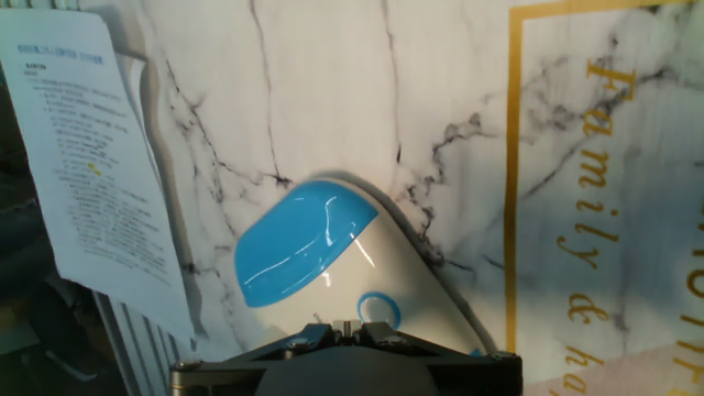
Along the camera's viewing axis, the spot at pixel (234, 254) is 0.36 meters out.
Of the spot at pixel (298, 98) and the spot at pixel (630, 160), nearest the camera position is the spot at pixel (630, 160).
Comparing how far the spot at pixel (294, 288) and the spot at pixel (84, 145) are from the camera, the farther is the spot at pixel (84, 145).
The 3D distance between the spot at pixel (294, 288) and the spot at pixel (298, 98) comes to 0.12 meters.
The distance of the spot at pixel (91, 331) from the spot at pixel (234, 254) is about 1.96 meters.
